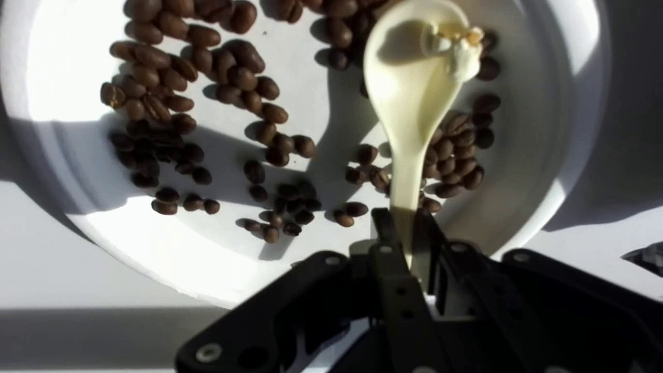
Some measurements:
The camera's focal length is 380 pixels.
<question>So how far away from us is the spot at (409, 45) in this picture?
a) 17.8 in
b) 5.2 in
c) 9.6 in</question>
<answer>b</answer>
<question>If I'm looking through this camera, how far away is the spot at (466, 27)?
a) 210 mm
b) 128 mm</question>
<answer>b</answer>
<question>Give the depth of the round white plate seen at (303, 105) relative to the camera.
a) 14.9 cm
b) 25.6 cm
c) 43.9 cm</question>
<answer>a</answer>
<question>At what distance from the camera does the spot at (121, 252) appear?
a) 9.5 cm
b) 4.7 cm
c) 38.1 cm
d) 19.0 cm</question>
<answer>d</answer>
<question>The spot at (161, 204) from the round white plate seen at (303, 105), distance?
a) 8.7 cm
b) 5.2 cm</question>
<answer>a</answer>
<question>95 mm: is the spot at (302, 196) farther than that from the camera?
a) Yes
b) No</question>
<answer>a</answer>
